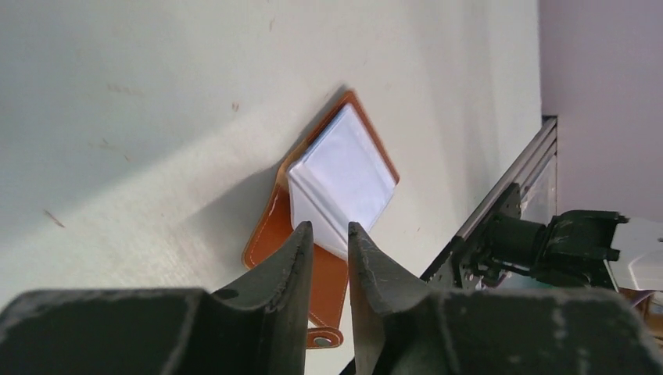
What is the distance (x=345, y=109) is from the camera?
24.9cm

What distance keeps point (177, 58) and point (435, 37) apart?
0.836ft

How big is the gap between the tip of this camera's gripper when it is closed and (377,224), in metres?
0.166

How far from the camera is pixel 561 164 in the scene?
26.28 inches

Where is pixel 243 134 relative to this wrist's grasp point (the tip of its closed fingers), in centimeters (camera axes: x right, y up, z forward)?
(-5.4, 5.1, 5.7)

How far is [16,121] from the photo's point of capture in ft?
0.450

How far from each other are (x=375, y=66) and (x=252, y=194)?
0.149 m

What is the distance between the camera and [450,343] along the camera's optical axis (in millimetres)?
31

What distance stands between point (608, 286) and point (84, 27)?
0.485m

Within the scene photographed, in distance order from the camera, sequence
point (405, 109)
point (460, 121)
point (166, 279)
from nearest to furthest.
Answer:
point (166, 279)
point (405, 109)
point (460, 121)

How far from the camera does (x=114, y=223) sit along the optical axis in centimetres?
16.6

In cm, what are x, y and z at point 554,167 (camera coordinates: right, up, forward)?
(43.9, 4.2, 66.0)

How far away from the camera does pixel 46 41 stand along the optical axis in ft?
0.459

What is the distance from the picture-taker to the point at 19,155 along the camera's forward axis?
13.9 cm

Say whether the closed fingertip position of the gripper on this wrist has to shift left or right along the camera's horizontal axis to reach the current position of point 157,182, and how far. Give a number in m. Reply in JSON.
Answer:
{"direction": "left", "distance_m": 0.091}

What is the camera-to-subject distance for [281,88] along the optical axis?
0.221 metres

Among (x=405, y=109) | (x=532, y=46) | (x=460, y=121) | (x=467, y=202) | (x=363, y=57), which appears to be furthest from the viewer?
(x=532, y=46)

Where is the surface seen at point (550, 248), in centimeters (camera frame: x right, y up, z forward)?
(25.4, -7.0, 39.0)

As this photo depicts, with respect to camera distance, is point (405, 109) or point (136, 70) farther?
point (405, 109)

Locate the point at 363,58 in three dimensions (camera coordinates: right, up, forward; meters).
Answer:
(0.024, 0.104, 0.267)

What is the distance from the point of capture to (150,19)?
164 mm

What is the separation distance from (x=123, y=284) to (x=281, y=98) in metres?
0.141

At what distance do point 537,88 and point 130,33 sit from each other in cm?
58.8

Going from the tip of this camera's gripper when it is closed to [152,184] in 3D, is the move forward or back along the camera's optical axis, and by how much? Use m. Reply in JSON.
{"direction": "forward", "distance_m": 0.026}

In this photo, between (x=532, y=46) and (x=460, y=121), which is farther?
(x=532, y=46)

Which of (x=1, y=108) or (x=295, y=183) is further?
(x=295, y=183)

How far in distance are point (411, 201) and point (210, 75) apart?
0.746 feet
